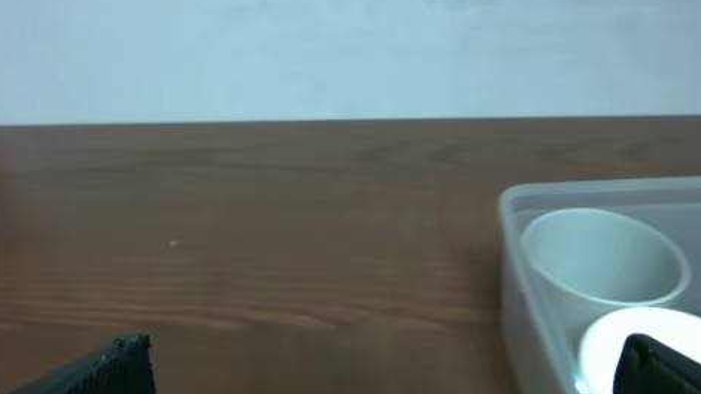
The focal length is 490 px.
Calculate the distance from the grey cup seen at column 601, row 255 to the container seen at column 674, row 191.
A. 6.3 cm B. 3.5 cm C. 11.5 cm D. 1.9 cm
A
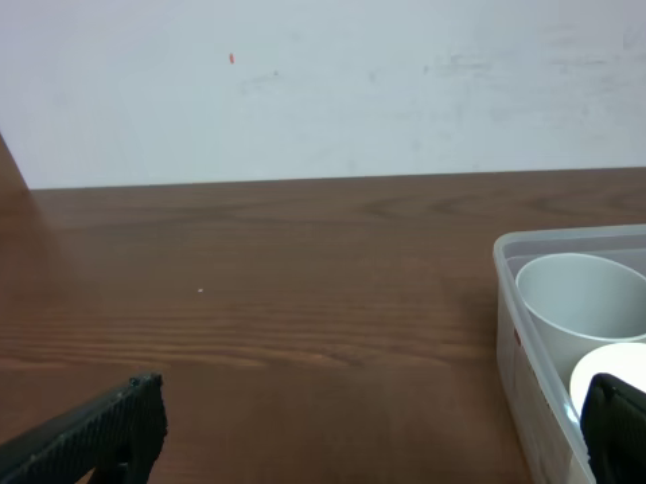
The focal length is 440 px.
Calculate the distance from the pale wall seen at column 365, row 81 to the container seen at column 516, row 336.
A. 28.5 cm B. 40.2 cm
B
